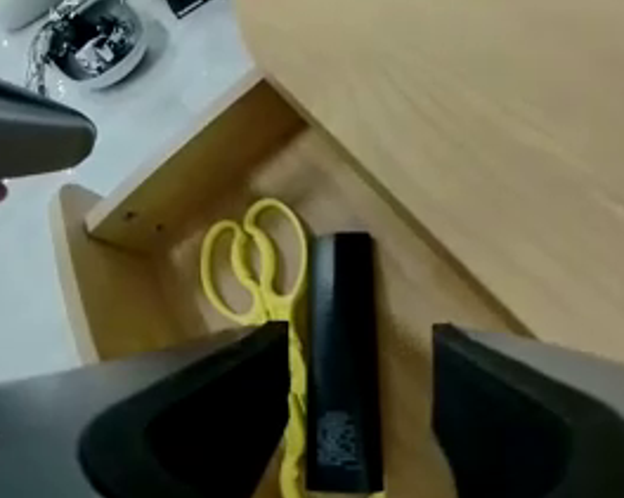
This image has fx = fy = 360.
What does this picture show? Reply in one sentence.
A robot gripper is above an open wooden drawer holding yellow scissors and a long black object.
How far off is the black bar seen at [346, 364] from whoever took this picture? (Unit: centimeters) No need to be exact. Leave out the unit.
21
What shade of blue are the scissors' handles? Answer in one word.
Yellow
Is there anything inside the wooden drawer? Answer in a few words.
Yes, there is.
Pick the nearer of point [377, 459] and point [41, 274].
point [377, 459]
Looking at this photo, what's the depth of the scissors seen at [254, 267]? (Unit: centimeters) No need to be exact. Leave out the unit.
26
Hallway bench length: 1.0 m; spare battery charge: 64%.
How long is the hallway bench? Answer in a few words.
1.0 m
